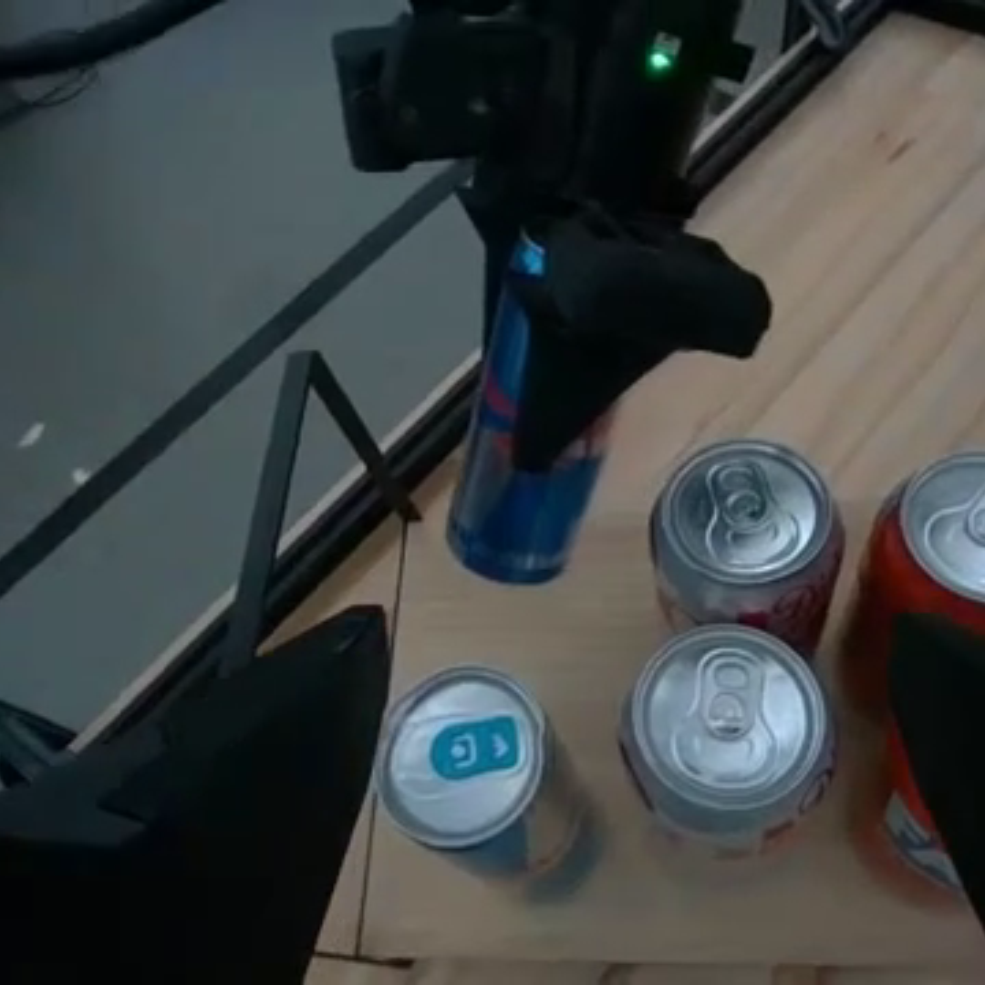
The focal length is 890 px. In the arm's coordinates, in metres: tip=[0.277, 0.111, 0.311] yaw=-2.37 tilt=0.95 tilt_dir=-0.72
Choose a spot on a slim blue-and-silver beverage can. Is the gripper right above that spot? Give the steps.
Slim blue-and-silver beverage can: pixel (499, 436)
Going straight down, the gripper lands at: (679, 957)
Offset right in the image ≈ -0.049 m
Offset up in the image ≈ 0.144 m
Image right, in the arm's axes = (cos(yaw), sin(yaw)) = (cos(-2.37), sin(-2.37)) = (-0.717, -0.697)
Image up, in the arm's axes = (-sin(yaw), cos(yaw)) = (0.697, -0.717)
Move = offset right · image right + offset up · image up = -0.049 · (-0.717, -0.697) + 0.144 · (0.697, -0.717) = (0.136, -0.069) m
Goal = tip + move = (0.277, 0.111) + (0.136, -0.069) = (0.413, 0.042) m
Length of the move = √(0.136² + (-0.069)²) = 0.153 m
Lined up (within 0.02 m)? 0.153 ≥ 0.02, so no
